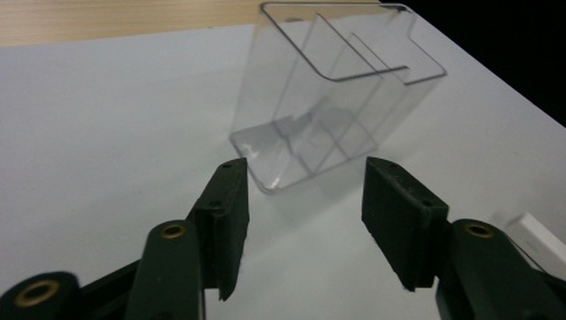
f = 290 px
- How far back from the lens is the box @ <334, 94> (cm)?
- about 13.1 cm
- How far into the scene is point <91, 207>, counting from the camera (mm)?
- about 161 mm
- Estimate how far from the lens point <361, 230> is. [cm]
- about 20.7 cm
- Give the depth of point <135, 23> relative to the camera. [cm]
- about 30.0 cm
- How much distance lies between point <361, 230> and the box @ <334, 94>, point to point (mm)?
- about 115 mm
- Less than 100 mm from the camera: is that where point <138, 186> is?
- no
